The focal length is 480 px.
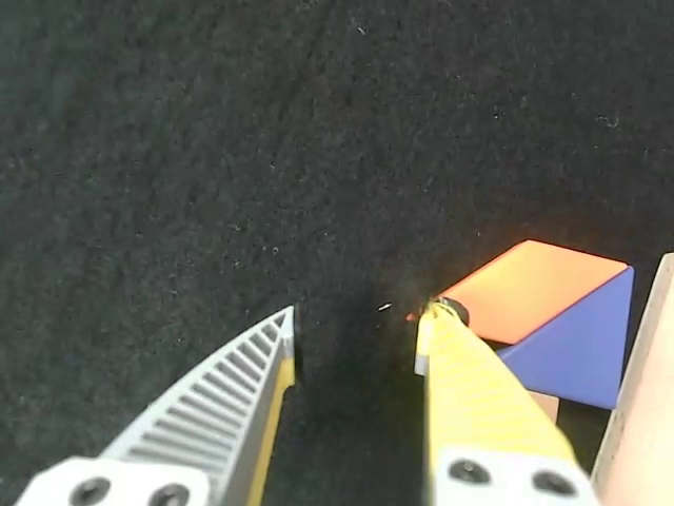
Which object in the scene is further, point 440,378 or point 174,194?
point 174,194

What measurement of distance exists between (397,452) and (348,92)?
4.66 inches

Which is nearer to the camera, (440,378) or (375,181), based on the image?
(440,378)

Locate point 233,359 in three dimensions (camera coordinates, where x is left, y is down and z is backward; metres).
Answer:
(0.021, 0.025, -0.106)

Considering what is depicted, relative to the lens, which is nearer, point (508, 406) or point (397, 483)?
point (508, 406)

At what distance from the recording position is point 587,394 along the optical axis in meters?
0.146

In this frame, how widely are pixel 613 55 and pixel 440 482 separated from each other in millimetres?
168

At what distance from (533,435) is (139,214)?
126 mm

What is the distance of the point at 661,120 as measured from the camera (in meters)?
0.170

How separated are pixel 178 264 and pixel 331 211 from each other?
5.2 centimetres

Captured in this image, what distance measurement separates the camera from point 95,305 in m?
0.149

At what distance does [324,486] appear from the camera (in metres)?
0.146

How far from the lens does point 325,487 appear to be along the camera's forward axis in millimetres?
146

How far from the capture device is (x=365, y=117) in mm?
163

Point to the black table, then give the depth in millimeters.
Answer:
(212, 127), 159 millimeters

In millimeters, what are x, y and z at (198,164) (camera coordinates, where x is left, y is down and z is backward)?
(42, -27, -157)

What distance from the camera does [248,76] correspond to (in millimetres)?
163

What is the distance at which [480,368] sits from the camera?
0.344 ft
